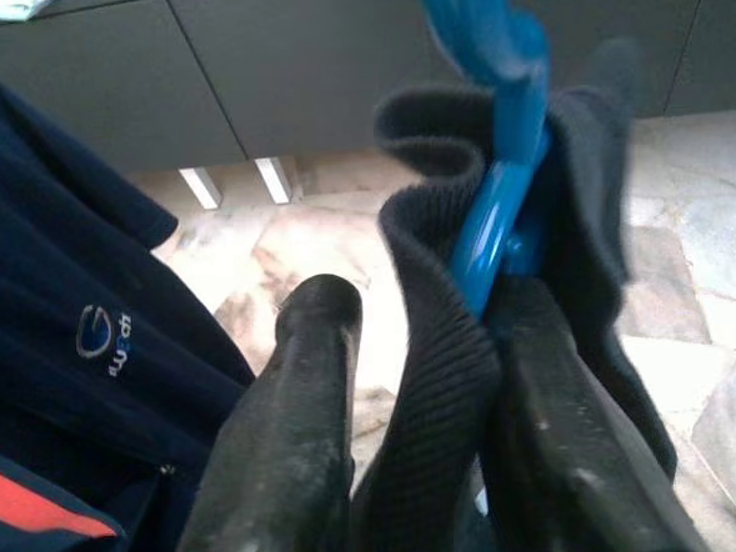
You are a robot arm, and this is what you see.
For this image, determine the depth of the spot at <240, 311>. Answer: 1048 mm
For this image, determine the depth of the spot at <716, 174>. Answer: 998 mm
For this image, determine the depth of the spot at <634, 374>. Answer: 106 mm
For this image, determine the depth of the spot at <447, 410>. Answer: 63 mm
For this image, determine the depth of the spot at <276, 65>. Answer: 830 mm
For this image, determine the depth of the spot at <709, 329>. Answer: 823 mm
